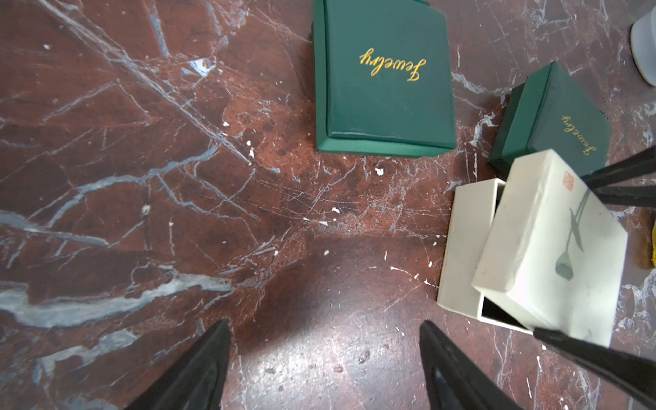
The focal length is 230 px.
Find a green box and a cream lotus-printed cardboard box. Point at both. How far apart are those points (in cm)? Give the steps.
Green box: pixel (383, 106), depth ≈ 12.5 cm
Cream lotus-printed cardboard box: pixel (547, 274), depth ≈ 12.3 cm
Gap across the image ≈ 12.2 cm
Depth gap = 12.5 − 12.3 = 0.2 cm
Distance = √(gap across the image² + depth gap²) = √(12.2² + 0.2²) = 12.2 cm
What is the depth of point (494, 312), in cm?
14.4
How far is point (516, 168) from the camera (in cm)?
14.9
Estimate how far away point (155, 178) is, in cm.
11.8
